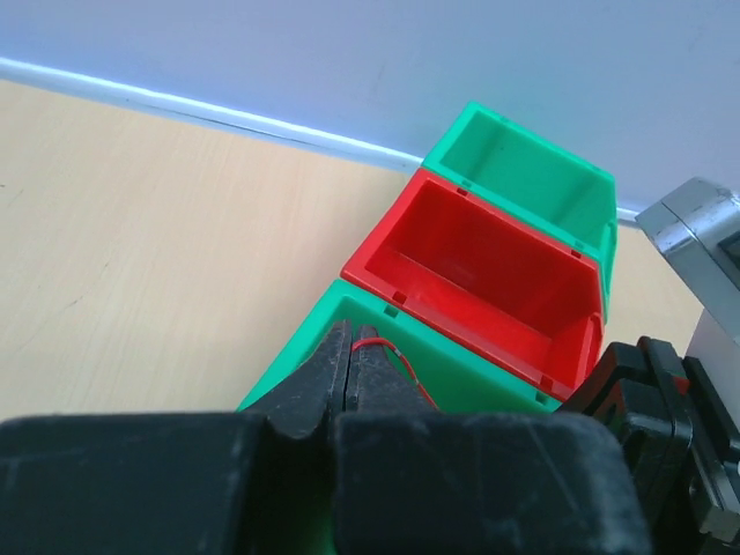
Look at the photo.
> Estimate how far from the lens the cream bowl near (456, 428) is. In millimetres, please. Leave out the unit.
Not in frame.
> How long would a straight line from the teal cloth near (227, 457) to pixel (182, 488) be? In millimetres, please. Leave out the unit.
No teal cloth in view.
